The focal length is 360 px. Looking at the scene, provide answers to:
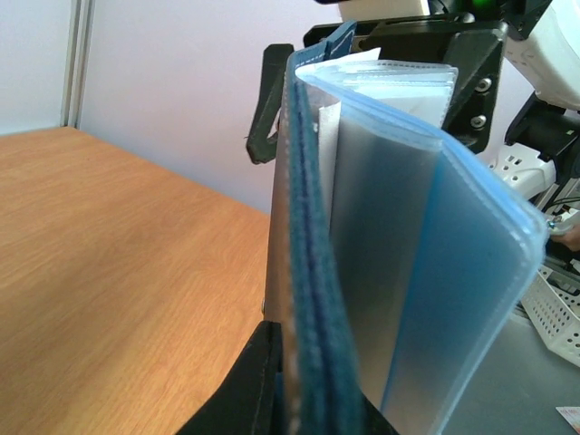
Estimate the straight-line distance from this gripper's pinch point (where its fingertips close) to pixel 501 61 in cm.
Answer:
16.8

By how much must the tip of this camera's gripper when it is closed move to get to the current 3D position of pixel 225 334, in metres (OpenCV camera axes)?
(-0.077, 0.114, 0.340)

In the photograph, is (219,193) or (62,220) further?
(219,193)

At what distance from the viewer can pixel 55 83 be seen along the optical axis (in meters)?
0.760

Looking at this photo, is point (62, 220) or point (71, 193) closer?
point (62, 220)

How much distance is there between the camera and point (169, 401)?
338mm

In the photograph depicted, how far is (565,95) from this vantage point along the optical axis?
37.6 cm

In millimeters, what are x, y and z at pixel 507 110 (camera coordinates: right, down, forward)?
(394, -187, 628)

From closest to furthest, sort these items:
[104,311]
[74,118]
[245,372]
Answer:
[245,372]
[104,311]
[74,118]

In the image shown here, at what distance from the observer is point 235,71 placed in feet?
2.349

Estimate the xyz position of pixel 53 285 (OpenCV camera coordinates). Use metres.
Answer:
(-0.270, 0.081, 0.405)

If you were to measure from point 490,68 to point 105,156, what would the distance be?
74.3 cm

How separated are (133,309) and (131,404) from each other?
120 millimetres

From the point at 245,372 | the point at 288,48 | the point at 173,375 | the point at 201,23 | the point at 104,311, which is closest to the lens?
the point at 245,372

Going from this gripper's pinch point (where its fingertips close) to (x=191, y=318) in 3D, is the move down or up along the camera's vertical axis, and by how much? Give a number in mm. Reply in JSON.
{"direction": "down", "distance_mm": 95}

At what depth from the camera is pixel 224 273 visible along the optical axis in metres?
0.540

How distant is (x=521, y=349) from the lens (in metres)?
0.645

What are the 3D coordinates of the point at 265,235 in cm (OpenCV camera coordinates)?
(-4.3, 3.9, 68.8)

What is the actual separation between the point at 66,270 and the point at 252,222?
1.154ft

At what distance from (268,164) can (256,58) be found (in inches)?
8.35

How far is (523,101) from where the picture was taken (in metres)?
0.617

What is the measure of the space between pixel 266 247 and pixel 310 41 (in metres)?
0.456

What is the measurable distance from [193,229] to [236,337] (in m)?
0.238

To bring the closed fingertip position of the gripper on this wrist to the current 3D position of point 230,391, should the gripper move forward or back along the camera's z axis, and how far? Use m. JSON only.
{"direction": "back", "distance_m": 0.035}

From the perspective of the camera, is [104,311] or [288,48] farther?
[104,311]

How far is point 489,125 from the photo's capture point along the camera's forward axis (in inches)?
7.42

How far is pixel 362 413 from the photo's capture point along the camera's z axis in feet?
0.178
